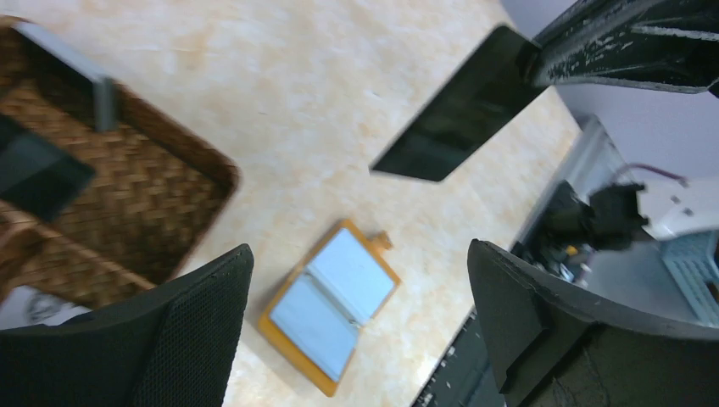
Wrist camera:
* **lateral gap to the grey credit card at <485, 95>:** right: 5.2 cm
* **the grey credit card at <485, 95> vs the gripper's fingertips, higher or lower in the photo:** higher
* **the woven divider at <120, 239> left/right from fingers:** left: 20.9 cm
